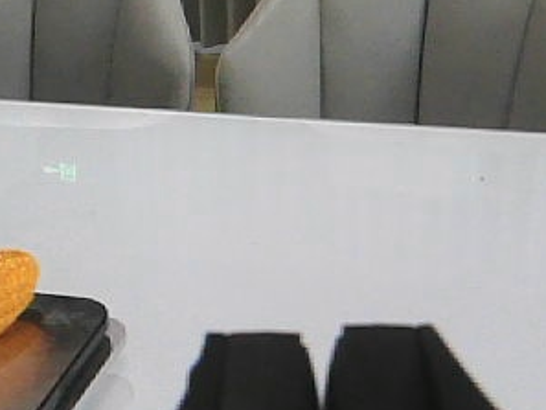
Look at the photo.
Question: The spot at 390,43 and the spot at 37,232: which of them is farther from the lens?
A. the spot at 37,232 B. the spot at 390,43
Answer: B. the spot at 390,43

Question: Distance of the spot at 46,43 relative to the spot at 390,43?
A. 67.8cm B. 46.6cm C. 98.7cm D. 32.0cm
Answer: B. 46.6cm

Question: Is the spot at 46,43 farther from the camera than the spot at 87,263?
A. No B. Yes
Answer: B. Yes

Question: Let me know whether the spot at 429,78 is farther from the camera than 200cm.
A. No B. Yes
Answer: A. No

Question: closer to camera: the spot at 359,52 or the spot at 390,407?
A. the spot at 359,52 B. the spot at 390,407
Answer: B. the spot at 390,407

